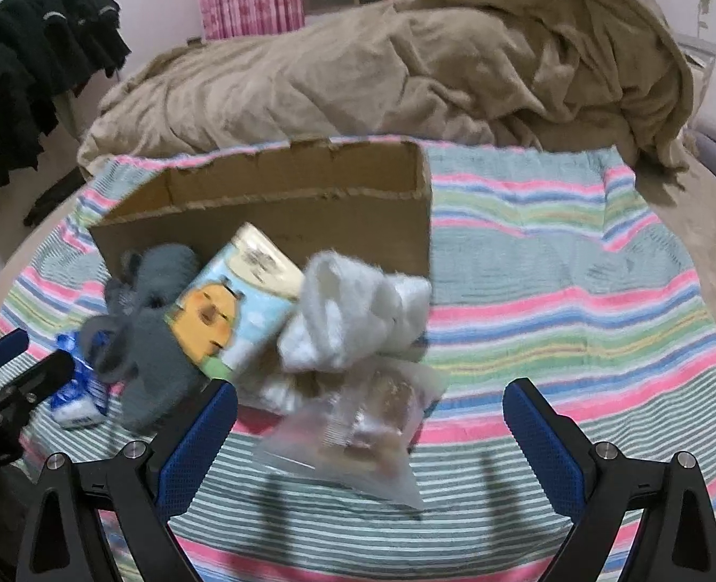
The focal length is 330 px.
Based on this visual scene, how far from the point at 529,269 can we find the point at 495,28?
1.114 feet

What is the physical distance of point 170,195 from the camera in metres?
0.29

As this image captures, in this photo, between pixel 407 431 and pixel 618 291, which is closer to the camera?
pixel 407 431

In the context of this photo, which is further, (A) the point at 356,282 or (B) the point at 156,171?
(B) the point at 156,171

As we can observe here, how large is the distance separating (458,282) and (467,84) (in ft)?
0.98

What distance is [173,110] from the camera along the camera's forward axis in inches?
18.33

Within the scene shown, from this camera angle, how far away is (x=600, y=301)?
0.20m

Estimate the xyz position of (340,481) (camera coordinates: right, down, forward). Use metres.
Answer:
(-0.009, 0.090, 0.137)

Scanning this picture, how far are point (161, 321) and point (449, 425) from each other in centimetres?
16.1

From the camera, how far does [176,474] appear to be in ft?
0.21

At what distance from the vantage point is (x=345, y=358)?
0.12 m

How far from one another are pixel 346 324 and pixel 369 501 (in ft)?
0.30

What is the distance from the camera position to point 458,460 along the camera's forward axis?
14.3 cm

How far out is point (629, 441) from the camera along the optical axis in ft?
0.43

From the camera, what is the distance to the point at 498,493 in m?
0.13

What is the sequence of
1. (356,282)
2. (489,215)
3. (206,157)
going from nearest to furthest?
(356,282) < (489,215) < (206,157)

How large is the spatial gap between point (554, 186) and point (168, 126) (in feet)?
1.99

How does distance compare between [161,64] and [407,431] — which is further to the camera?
[161,64]

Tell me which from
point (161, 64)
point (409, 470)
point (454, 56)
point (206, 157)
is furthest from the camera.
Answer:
point (161, 64)

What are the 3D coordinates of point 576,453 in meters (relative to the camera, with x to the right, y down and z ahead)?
(0.054, 0.041, 0.062)

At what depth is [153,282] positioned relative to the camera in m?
0.17

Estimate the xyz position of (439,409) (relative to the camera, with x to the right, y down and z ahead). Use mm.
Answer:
(43, 63, 162)

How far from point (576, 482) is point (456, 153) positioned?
365mm
